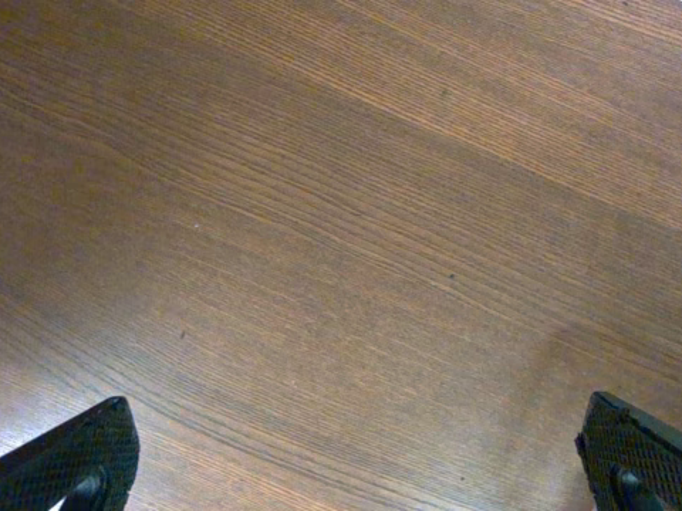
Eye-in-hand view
Operator: What depth would a depth sensor at the camera report for pixel (382, 242)? (Unit: centimetres)
Robot: About 33.5 centimeters.
Operator: From where this photo was taken, how far away is pixel (637, 379)? (Unit: centimetres)
Robot: About 32.1 centimeters.
Operator: From where this photo was taken, how far away is pixel (166, 286)? (Unit: centimetres)
Robot: About 34.7 centimeters.
Operator: Estimate the distance from the camera to pixel (318, 244). (Unit: centimetres)
Robot: About 33.8 centimeters.
Operator: How far back from the lens is pixel (449, 332)? (Unit: centimetres)
Robot: About 33.1 centimeters.
Operator: Depth reading at pixel (529, 389)? (Unit: centimetres)
Robot: About 32.7 centimeters.
Operator: What depth does the camera see pixel (472, 227) at? (Unit: centimetres)
Robot: About 32.9 centimeters.
Operator: Give an estimate of the distance between pixel (529, 389) and pixel (472, 227). (Unit: centimetres)
Robot: About 12.5 centimeters.
